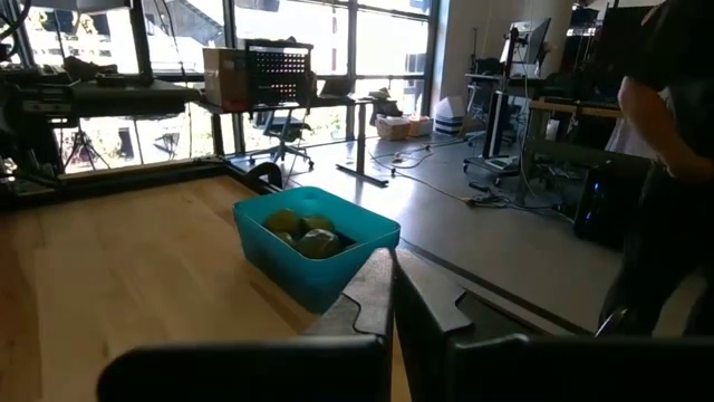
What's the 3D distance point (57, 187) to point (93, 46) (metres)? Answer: 2.6
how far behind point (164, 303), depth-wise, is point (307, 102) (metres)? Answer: 2.2
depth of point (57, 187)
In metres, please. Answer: 0.6
